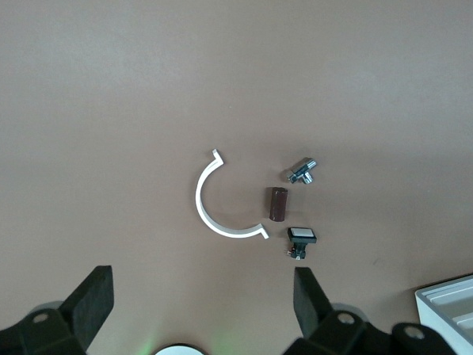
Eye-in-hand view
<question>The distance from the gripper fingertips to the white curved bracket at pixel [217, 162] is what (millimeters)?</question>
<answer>I estimate 407 millimeters.</answer>
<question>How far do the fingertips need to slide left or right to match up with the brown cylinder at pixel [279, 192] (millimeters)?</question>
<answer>About 116 millimeters right.</answer>
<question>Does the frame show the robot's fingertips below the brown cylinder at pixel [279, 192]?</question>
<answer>Yes.</answer>
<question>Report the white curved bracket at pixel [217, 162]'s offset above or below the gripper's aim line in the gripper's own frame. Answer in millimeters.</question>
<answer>It's 37 millimeters up in the gripper's frame.</answer>
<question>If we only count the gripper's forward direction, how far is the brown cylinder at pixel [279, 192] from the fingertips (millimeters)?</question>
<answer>Looks like 413 millimeters.</answer>
